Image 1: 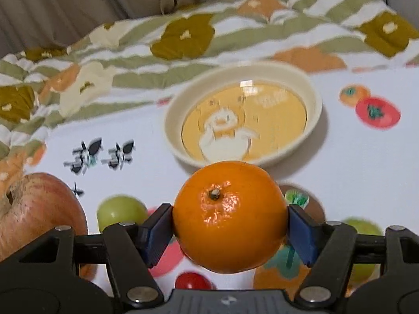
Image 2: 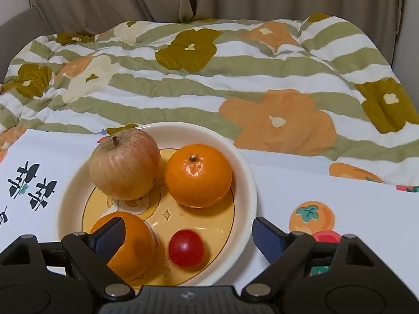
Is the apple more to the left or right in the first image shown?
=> left
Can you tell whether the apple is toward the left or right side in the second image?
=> left
